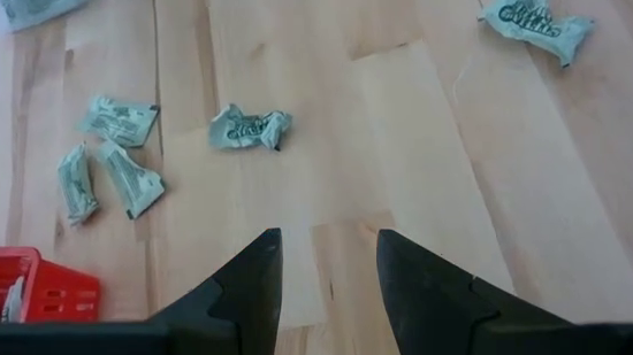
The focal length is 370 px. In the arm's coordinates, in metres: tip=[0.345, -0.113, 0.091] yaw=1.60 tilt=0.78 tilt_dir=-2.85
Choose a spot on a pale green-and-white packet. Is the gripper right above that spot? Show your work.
Pale green-and-white packet: at (138, 182)
Where the gripper would land: (360, 282)
Error right in the picture ≈ -0.134 m
Error up in the picture ≈ 0.065 m
Picture right, in the arm's axes = (cos(yaw), sin(yaw)) = (cos(1.60), sin(1.60)) = (-0.029, 1.000)
Picture up, in the arm's axes = (-sin(yaw), cos(yaw)) = (-1.000, -0.029)
Move = error right × picture right + error up × picture up = -0.134 × (-0.029, 1.000) + 0.065 × (-1.000, -0.029) = (-0.061, -0.136) m
New position = tip + move = (0.345, -0.113) + (-0.061, -0.136) = (0.284, -0.249) m
Length of the move = √((-0.061)² + (-0.136)²) = 0.149 m
Lined up (within 0.02 m)? 0.149 ≥ 0.02, so no
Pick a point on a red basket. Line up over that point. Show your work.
Red basket: at (61, 291)
Where the gripper would land: (360, 282)
Error right in the picture ≈ -0.151 m
Error up in the picture ≈ -0.004 m
Picture right, in the arm's axes = (cos(yaw), sin(yaw)) = (cos(1.60), sin(1.60)) = (-0.029, 1.000)
Picture up, in the arm's axes = (-sin(yaw), cos(yaw)) = (-1.000, -0.029)
Move = error right × picture right + error up × picture up = -0.151 × (-0.029, 1.000) + (-0.004) × (-1.000, -0.029) = (0.008, -0.151) m
New position = tip + move = (0.345, -0.113) + (0.008, -0.151) = (0.353, -0.264) m
Length of the move = √(0.008² + (-0.151)²) = 0.151 m
Already lined up (within 0.02 m)? 0.151 ≥ 0.02, so no
